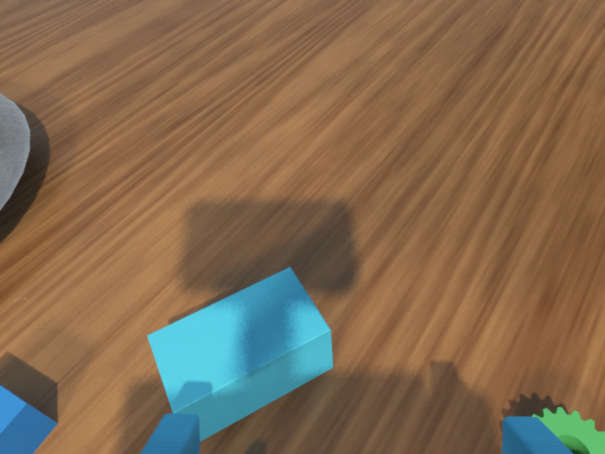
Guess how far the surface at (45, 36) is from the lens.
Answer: 351 mm
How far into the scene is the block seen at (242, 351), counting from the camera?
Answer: 140 mm
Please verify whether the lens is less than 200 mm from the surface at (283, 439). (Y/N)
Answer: Y
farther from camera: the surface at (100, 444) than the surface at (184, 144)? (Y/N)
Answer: N
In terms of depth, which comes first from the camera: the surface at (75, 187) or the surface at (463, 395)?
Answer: the surface at (463, 395)
